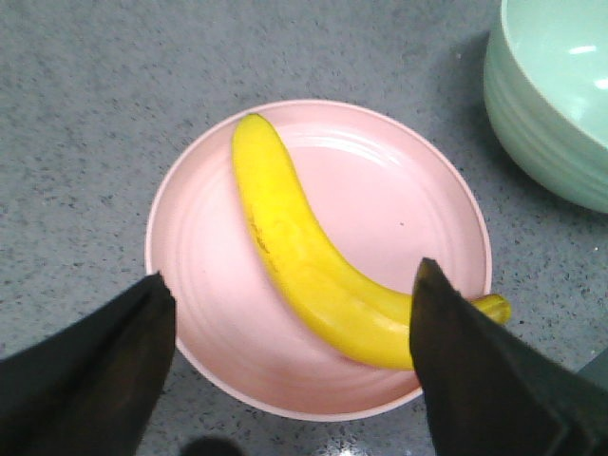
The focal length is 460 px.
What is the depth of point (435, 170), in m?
0.31
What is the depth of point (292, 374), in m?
0.25
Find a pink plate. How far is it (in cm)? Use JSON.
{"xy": [389, 199], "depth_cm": 30.7}
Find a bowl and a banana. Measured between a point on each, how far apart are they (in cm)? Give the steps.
Bowl: at (545, 70), depth ~ 36.1 cm
Banana: at (359, 315), depth ~ 23.1 cm
Offset in the image plane ~ 22.4 cm
Depth offset = 36.1 - 23.1 = 13.0 cm
Straight-line distance = sqrt(offset in the image plane**2 + depth offset**2) = sqrt(22.4**2 + 13.0**2) = 25.9 cm
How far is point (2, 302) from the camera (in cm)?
25.8
